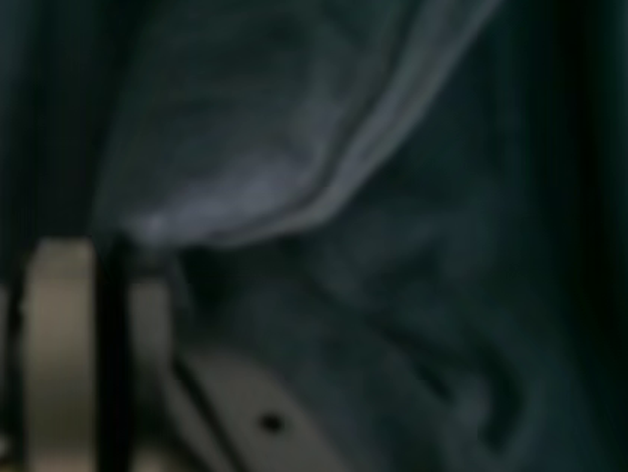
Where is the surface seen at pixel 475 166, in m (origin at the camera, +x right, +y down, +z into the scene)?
(0.030, -0.013, 0.183)

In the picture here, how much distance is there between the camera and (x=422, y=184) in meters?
0.179

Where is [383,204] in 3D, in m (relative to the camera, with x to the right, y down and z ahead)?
(0.012, -0.006, 0.176)

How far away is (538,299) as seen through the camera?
0.605 feet

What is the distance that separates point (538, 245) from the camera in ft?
0.610

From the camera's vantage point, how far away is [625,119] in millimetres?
184

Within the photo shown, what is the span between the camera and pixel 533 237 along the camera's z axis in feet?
0.609

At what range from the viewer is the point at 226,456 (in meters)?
0.078

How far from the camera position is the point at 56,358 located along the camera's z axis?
0.093 m

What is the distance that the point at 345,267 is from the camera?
0.563ft

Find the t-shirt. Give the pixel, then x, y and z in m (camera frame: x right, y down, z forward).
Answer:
[484,178], at (0.032, -0.011, 0.184)
